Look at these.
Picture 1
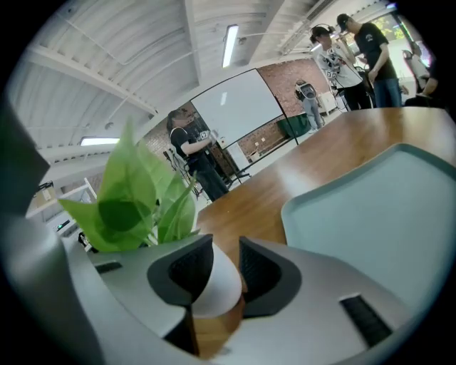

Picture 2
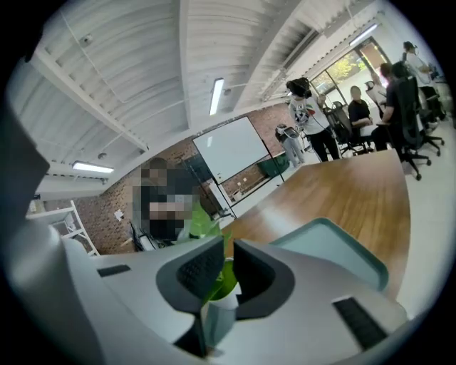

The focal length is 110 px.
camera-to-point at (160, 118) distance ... 7.2ft
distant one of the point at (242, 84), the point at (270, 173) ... The point at (270, 173)
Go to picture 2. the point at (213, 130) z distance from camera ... 5.9ft
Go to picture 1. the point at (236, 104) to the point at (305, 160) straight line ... 5.0ft
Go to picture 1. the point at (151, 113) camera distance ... 8.0ft
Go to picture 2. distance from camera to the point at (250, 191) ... 11.1ft
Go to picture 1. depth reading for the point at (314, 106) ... 6.0ft
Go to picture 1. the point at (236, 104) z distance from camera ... 4.5ft
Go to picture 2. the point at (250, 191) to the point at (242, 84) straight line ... 10.0ft
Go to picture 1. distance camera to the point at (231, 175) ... 8.6ft
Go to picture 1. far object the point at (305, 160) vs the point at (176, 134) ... The point at (176, 134)
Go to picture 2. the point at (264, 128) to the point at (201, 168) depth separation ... 3.8ft
